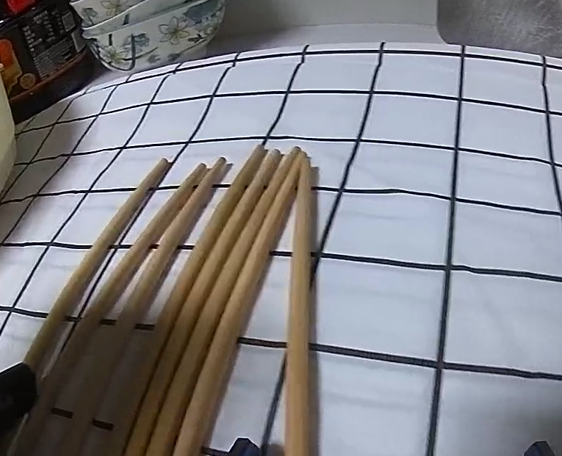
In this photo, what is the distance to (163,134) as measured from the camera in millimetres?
263

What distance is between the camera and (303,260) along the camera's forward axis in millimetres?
164

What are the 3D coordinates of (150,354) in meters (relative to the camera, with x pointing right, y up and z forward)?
(-0.046, -0.040, 0.148)

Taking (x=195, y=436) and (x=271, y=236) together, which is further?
(x=271, y=236)

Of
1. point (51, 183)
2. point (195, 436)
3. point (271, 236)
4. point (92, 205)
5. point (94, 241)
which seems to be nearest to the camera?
point (195, 436)

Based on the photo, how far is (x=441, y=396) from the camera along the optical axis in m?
0.118

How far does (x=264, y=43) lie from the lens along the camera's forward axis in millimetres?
363

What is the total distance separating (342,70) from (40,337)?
20.7cm

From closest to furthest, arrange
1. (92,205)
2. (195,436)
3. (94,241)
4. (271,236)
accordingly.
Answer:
(195,436)
(271,236)
(94,241)
(92,205)

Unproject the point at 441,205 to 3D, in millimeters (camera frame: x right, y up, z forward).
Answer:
(64, 10, 176)

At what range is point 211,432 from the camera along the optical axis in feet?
0.409

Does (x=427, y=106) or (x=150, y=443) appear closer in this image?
(x=150, y=443)

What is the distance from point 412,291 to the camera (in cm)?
14.7

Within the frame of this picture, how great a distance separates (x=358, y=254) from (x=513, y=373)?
70 mm

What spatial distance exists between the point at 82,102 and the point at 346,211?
0.253 meters

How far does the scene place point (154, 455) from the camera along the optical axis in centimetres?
12.0

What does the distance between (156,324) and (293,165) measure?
9.5 cm

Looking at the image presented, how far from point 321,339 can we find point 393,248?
4.6cm

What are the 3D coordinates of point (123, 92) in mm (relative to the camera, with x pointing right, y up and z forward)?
(-117, 102, 307)

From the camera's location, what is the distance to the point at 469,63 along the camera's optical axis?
0.768ft

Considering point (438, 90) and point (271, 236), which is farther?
point (438, 90)

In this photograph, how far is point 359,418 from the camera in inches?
4.67

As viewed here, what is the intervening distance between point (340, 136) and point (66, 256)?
145 millimetres
